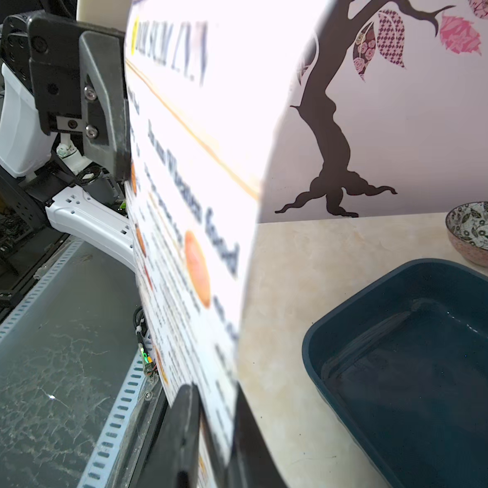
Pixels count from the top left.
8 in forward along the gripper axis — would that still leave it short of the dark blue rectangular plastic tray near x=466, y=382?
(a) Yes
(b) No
(b)

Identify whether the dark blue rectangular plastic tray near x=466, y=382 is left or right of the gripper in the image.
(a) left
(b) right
(b)

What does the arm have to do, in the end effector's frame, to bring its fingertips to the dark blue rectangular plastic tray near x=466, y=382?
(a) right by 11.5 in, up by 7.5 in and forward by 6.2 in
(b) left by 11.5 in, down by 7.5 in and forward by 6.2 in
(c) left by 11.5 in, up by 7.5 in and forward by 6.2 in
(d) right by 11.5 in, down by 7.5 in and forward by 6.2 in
(d)

